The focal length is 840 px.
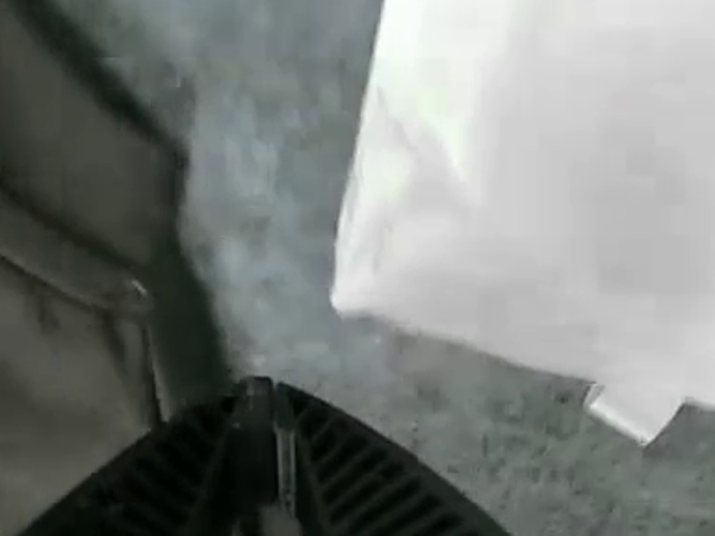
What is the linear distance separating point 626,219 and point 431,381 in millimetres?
42

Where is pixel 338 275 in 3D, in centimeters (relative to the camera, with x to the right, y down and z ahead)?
(-0.3, 0.1, 13.7)

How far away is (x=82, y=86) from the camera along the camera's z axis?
0.112m

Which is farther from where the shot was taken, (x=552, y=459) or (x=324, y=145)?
(x=552, y=459)

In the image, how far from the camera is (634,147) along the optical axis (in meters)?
0.130

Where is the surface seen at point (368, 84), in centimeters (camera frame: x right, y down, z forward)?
(0.2, -2.7, 12.4)

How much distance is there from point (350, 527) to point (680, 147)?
77 millimetres

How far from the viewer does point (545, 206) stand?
133mm

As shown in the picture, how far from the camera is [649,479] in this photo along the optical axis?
0.159 m

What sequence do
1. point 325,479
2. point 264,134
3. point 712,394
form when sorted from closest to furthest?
1. point 325,479
2. point 264,134
3. point 712,394

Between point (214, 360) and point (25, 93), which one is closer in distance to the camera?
point (25, 93)

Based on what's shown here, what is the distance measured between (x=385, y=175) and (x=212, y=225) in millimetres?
28

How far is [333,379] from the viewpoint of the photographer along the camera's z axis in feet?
0.479

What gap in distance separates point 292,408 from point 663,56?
0.240ft

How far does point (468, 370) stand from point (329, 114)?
0.168 ft

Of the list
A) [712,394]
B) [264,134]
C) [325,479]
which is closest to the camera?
[325,479]

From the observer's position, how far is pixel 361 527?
9.6cm

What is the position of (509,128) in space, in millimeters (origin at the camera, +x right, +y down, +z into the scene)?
(23, -21, 128)

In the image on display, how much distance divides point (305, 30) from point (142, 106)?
0.027 meters

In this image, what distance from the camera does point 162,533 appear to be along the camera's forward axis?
94 mm

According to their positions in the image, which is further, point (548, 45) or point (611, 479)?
point (611, 479)

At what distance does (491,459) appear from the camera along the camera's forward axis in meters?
0.155

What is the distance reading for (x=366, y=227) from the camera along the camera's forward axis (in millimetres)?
134
